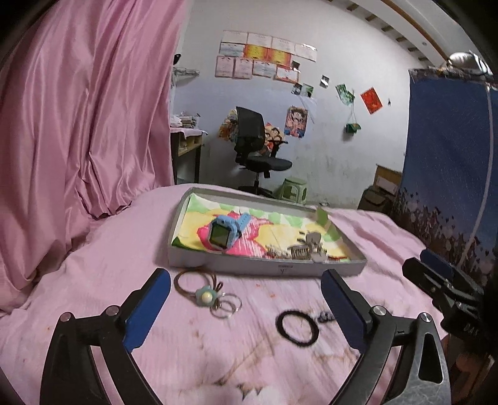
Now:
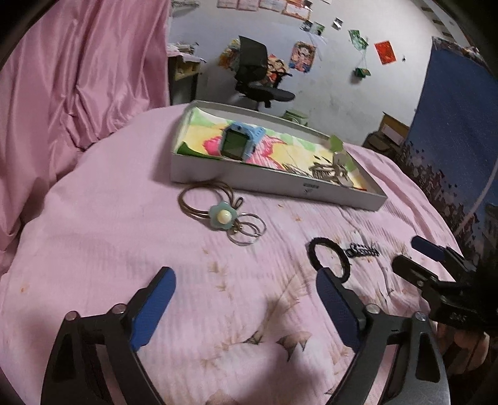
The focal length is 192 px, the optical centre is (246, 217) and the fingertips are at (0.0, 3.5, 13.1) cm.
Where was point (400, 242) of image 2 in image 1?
[380, 300]
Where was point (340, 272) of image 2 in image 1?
[307, 337]
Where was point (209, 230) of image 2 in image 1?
[195, 306]
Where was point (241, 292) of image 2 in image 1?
[214, 352]
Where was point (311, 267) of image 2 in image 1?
[277, 334]
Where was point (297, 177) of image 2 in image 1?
[271, 261]
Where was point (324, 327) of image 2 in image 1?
[283, 379]
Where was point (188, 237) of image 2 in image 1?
[179, 311]
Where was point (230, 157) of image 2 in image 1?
[217, 245]
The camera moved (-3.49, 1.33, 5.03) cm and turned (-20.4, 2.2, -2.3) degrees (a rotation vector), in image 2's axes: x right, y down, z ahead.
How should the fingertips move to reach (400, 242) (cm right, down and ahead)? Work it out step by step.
Match in image 1: (380, 300)
Lens distortion: too large to triangulate
Depth by eye: about 22.5 cm
Right of the camera: about 24.1 cm
Down from the camera: about 3.9 cm
Offset = (right, down, depth) - fingertips = (24.1, 3.9, 22.5) - (0.0, 3.5, 13.1) = (24.1, 0.4, 9.4) cm
Would closing now pinch that exact spot? no
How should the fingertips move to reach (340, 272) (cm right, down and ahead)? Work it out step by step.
Match in image 1: (307, 337)
Lens distortion: large, but it has little effect on this depth
Corrected for the turn = (307, 337) rotated by (20.4, -2.2, 2.3) degrees = (288, 258)
Shift in x = 288 - 340 = -52 px
Pixels from centre = 288 - 246 = 42 px
Depth = (focal length * move right - pixels from centre * move ahead) / shift = (192 * (-3.49) - 42 * 5.03) / (-52) = (-670.08 - 211.26) / (-52) = -881.34 / (-52) = 16.9 cm
Right of the camera: about 9.3 cm
Down from the camera: about 5.5 cm
Offset = (right, down, depth) - fingertips = (9.3, 5.5, 16.9) - (0.0, 3.5, 13.1) = (9.3, 2.0, 3.8) cm
Would closing now pinch that exact spot? no
